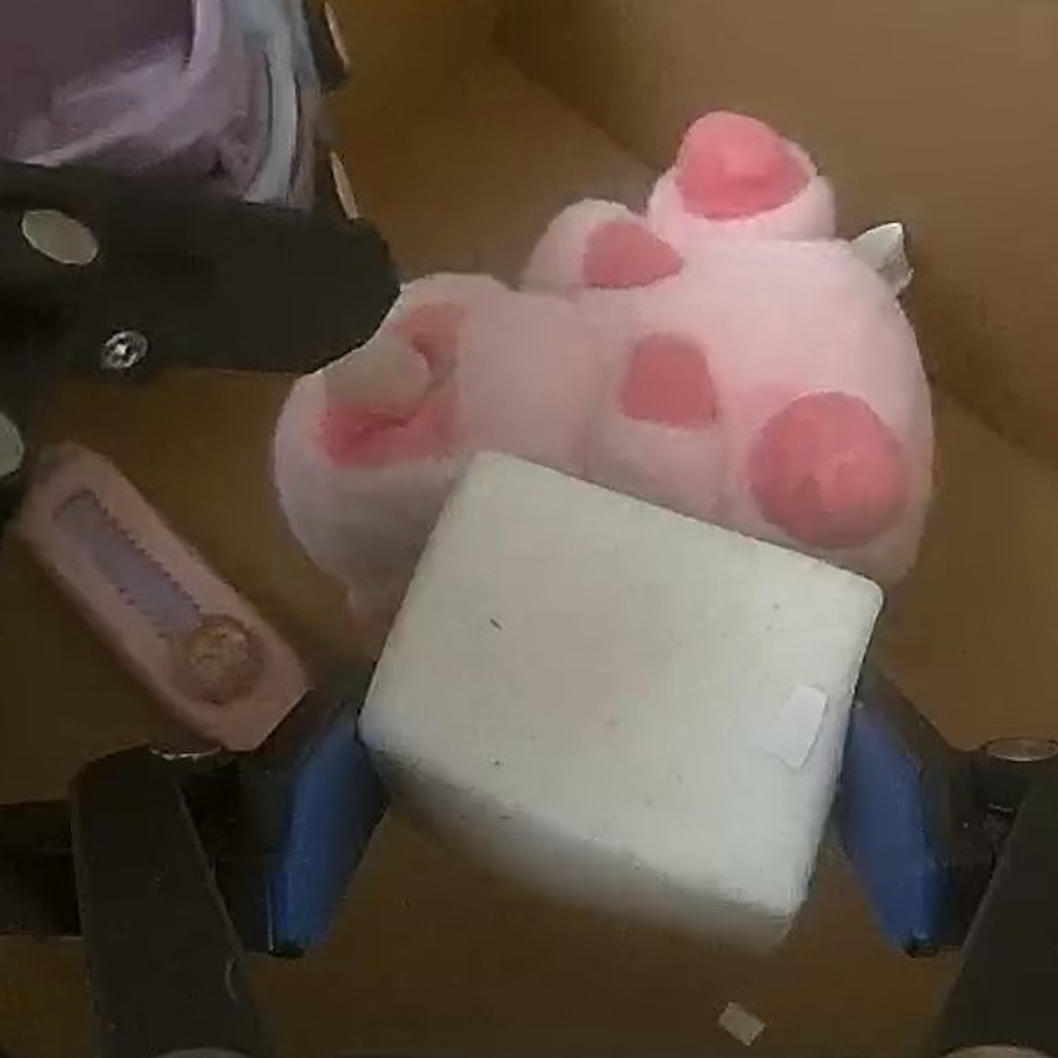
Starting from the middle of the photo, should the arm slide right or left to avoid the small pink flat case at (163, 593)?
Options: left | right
right

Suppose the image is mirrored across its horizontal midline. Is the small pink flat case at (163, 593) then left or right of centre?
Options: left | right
left

